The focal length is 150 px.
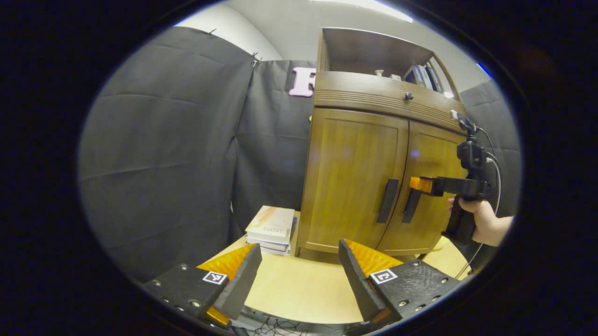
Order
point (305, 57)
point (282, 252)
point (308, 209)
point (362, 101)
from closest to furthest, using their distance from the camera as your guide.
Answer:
point (362, 101) < point (308, 209) < point (282, 252) < point (305, 57)

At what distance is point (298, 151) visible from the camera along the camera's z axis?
1014mm

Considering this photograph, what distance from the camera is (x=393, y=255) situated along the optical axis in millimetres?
419

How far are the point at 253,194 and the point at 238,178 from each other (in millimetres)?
169

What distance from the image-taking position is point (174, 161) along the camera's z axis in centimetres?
57.6

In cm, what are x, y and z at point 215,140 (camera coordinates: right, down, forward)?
(-50.9, -20.8, 80.5)

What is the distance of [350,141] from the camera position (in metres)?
0.410

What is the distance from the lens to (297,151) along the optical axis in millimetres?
1014

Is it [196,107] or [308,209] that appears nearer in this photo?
[308,209]

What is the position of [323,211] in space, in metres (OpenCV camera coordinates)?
(0.081, 0.152, 0.467)

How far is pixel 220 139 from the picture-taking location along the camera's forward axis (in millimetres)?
839

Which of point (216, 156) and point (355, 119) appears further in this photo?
point (216, 156)

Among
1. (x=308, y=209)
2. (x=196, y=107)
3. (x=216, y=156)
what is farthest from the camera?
(x=216, y=156)

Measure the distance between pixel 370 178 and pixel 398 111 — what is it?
25.8 centimetres

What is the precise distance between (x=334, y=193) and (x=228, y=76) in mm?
1100

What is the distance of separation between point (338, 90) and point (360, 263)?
489 millimetres

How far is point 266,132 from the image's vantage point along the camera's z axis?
3.297ft

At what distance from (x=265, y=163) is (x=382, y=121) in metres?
0.819

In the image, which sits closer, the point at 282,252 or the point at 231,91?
the point at 282,252

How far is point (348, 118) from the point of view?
1.314 feet

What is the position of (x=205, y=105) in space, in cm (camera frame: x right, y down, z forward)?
(-55.8, -44.7, 69.4)

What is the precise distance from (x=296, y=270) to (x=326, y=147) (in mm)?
538

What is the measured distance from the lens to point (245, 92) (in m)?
0.970
